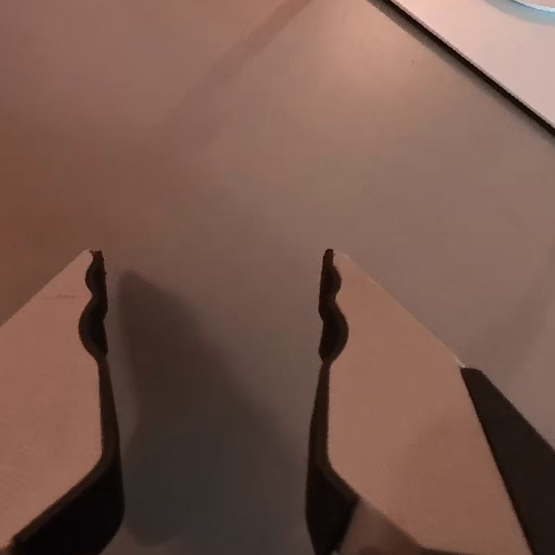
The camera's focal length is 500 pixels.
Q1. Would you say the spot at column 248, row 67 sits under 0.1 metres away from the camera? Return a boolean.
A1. false

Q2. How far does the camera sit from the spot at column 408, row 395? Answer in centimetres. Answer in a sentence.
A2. The spot at column 408, row 395 has a depth from the camera of 8.8 centimetres.

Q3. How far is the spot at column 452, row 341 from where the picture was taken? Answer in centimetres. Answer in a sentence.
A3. In this image, the depth of the spot at column 452, row 341 is roughly 18.4 centimetres.

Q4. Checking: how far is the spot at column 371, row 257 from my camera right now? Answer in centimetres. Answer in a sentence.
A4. The spot at column 371, row 257 has a depth from the camera of 18.9 centimetres.

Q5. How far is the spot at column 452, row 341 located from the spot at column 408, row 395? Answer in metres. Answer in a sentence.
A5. The Euclidean distance from the spot at column 452, row 341 to the spot at column 408, row 395 measures 0.103 metres.

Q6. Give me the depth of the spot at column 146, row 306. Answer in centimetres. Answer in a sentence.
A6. From where the picture was taken, the spot at column 146, row 306 is about 15.8 centimetres away.

